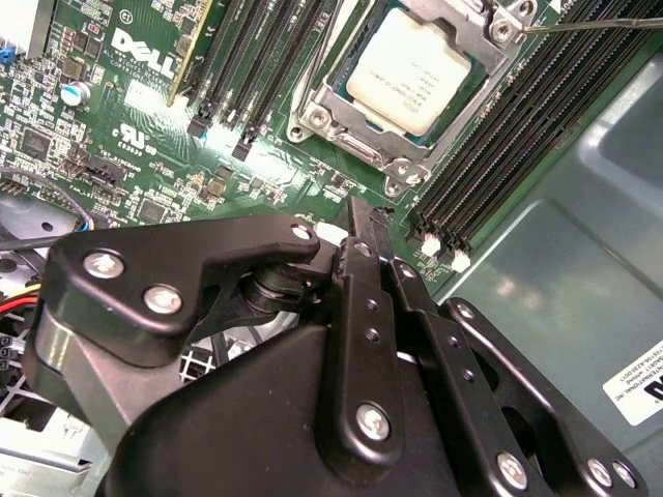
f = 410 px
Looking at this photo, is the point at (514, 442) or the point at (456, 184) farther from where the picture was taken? point at (456, 184)
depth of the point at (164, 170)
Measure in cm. 19.9
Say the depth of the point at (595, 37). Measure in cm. 17.3
